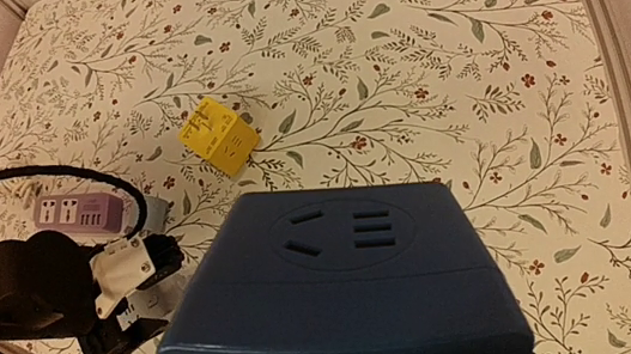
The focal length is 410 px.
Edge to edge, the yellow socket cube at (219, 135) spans three inches.
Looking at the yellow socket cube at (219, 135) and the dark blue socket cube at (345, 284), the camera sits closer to the dark blue socket cube.
